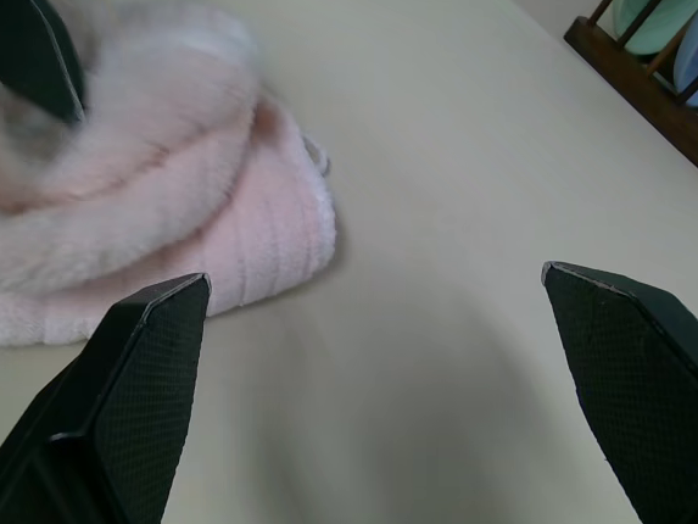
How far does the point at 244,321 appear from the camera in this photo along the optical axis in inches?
6.37

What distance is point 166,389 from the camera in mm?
76

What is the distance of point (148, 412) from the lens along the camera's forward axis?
6.9 centimetres

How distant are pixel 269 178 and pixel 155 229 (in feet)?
0.16

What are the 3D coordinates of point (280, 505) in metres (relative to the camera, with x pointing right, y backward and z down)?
(-0.019, -0.135, 0.069)

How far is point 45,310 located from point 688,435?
0.15 m

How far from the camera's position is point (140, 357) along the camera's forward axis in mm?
68

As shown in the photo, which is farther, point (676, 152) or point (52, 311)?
point (676, 152)

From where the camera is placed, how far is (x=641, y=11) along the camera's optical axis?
367mm

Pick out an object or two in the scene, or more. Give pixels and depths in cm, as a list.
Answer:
- towel (152, 198): 13.5 cm

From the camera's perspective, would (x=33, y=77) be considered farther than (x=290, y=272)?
No

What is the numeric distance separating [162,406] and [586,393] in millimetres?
74

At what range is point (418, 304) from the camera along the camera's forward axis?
0.19 m

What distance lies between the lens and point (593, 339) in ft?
0.28

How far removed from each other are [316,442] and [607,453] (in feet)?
0.29

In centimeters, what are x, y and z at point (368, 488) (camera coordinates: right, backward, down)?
(0.6, -14.6, 6.9)

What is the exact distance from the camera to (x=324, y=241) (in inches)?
6.98

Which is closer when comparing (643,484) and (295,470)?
(643,484)
